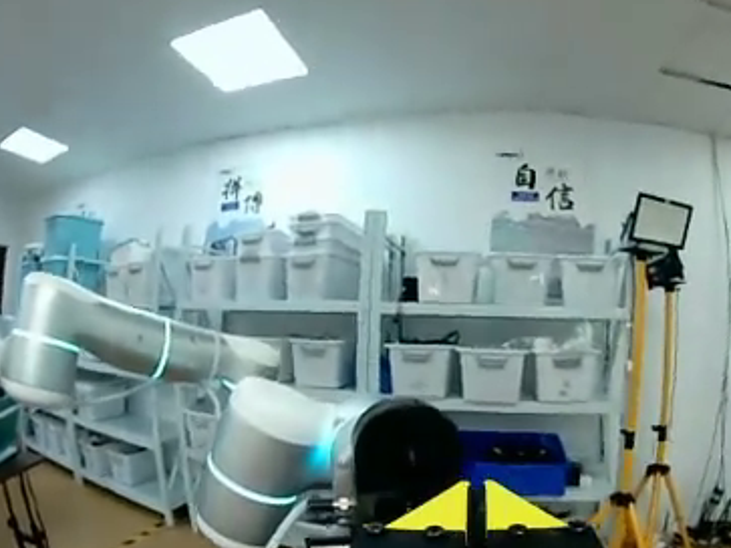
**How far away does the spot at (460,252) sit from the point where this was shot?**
182.4 centimetres or so.

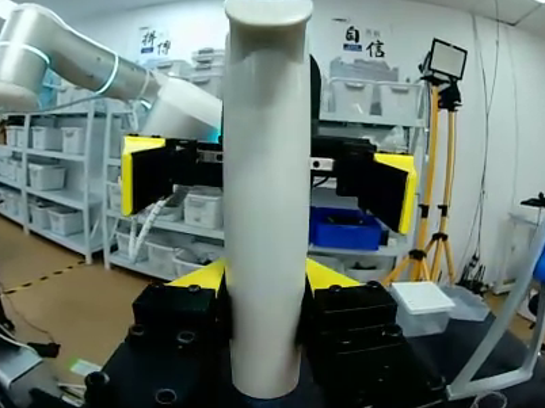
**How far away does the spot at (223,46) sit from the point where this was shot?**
225.3 centimetres or so.

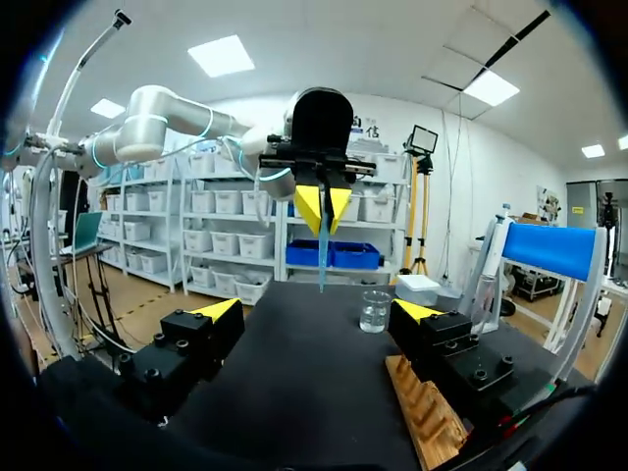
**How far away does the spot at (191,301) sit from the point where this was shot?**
186.3 centimetres or so.

